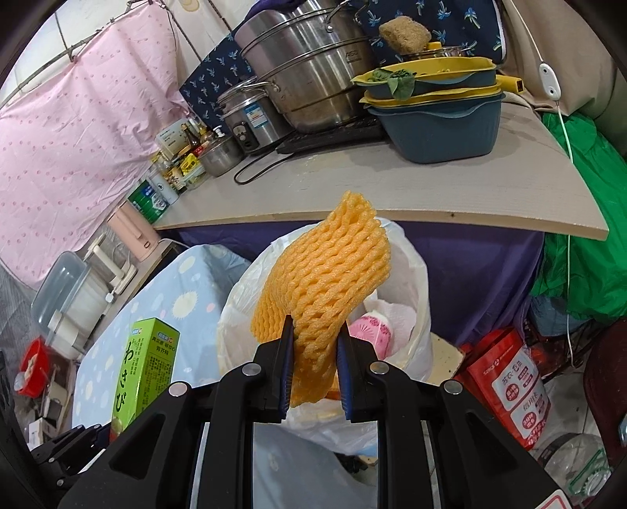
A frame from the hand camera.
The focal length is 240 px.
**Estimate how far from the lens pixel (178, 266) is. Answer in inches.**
20.4 in

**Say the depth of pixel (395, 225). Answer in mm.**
263 mm

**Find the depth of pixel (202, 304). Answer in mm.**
383 mm

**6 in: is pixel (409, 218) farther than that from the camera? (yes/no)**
Yes

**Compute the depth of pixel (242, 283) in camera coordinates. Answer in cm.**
32.5 cm

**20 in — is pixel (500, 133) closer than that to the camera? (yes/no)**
Yes

